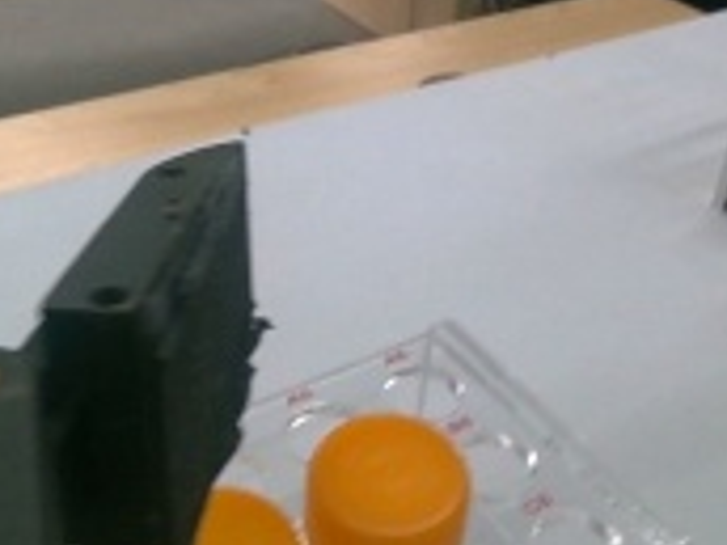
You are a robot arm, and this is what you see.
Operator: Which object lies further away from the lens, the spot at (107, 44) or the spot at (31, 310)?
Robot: the spot at (107, 44)
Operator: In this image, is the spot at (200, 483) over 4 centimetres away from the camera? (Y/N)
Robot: Y
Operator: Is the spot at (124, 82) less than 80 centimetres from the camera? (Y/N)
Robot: N
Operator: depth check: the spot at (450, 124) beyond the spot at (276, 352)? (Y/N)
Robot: Y
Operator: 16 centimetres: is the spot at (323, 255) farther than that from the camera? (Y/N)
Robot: Y
